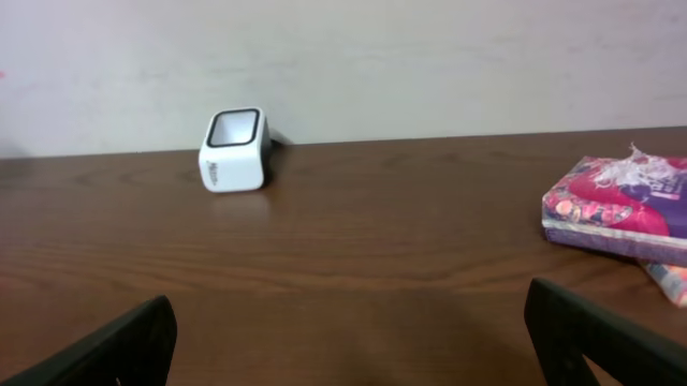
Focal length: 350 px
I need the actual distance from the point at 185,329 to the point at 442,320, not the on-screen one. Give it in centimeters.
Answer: 22.2 cm.
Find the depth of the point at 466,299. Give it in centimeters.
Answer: 30.3 cm.
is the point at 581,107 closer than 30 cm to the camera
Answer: Nope.
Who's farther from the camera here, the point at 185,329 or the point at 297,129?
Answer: The point at 297,129.
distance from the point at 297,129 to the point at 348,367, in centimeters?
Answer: 44.1 cm.
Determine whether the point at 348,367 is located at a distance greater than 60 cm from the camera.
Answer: Nope.
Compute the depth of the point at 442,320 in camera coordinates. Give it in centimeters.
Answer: 28.8 cm.
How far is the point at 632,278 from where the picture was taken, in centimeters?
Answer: 30.7 cm.
